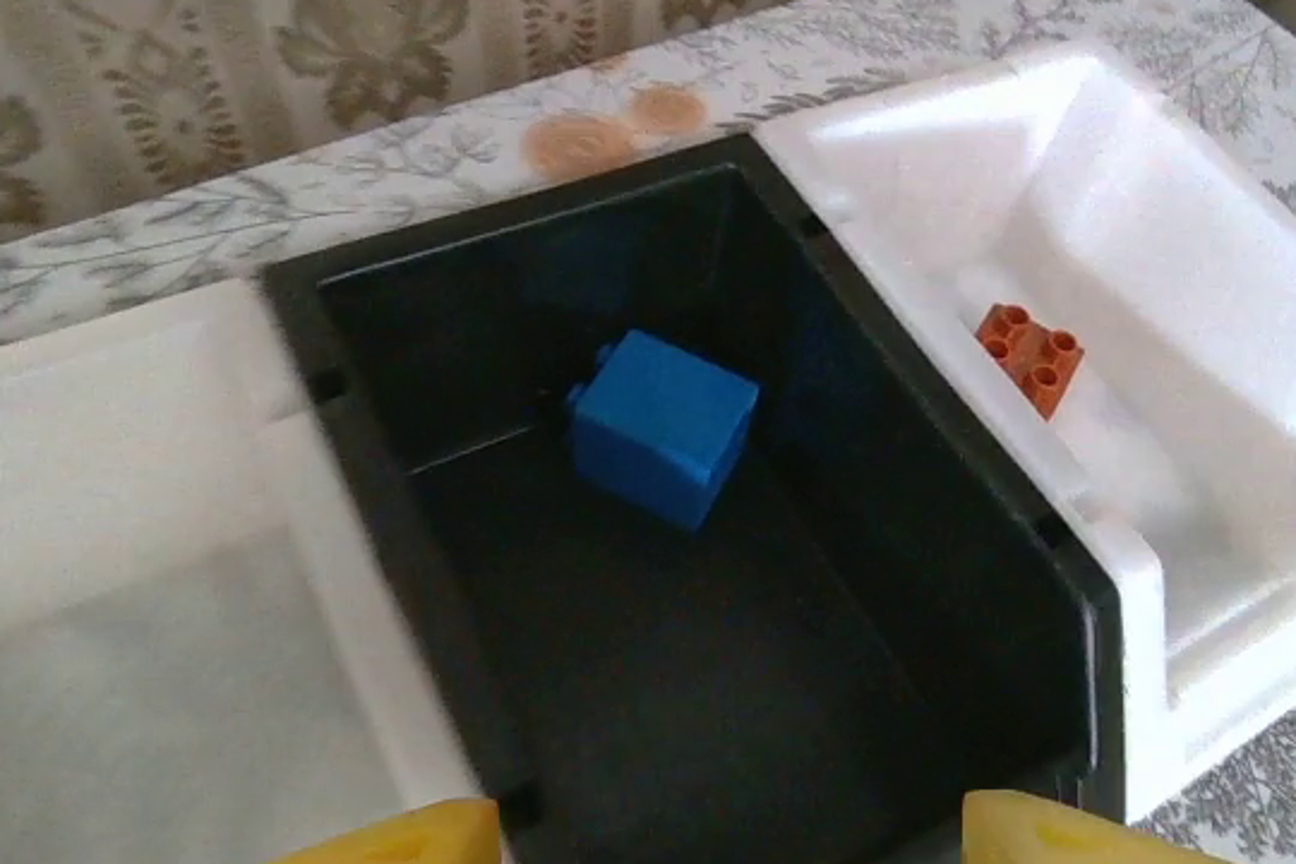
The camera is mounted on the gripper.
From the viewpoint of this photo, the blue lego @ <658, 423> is 9 in away.
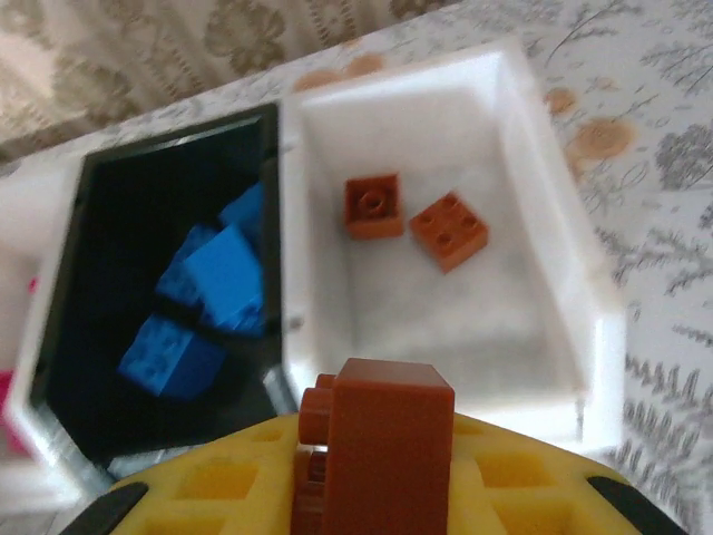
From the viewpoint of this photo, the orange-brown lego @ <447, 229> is 9 in away.
